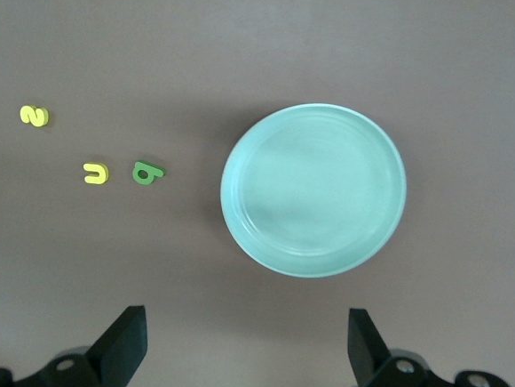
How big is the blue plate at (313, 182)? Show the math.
Real span ≈ 19.7 cm
Opposite edges: (221, 190), (405, 190)
Apparent span = 405 - 221 = 184 px
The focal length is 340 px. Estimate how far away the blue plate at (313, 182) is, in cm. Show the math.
Depth = focal length × real span / apparent span = 340 × 19.7 / 184 = 36.4 cm
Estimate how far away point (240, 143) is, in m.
0.350
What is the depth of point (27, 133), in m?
0.376
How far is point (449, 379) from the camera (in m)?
0.484
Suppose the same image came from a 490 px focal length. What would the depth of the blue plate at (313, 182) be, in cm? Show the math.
Depth = focal length × real span / apparent span = 490 × 19.7 / 184 = 52.5 cm
